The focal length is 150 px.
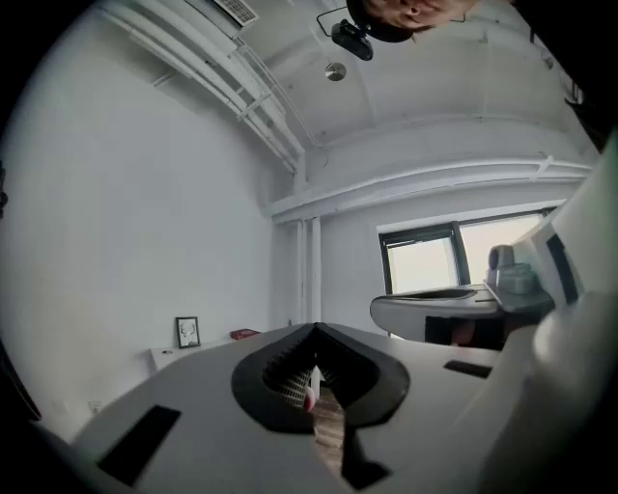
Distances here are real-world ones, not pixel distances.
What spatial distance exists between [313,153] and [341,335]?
2.354 metres

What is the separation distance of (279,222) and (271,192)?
442mm

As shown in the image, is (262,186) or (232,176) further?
(262,186)

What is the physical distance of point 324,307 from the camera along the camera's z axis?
1.516 meters

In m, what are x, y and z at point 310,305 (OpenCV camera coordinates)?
(-0.011, 0.573, 1.422)

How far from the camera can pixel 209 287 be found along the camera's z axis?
95.8 centimetres

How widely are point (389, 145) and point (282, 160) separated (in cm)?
137.4

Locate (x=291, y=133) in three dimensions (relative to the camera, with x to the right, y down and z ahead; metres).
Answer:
(-0.226, -1.285, 1.352)

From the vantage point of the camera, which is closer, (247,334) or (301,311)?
(247,334)

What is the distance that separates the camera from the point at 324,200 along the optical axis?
1.470m

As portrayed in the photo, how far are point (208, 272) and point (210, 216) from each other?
456 mm

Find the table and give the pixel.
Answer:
[170,355]

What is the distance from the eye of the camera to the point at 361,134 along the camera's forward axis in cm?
168.0

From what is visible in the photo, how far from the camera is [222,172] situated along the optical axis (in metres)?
1.156

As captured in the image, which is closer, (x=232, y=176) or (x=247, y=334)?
(x=247, y=334)

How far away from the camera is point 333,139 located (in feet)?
6.125

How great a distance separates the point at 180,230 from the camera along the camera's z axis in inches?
31.89

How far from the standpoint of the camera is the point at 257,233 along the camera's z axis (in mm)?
1501
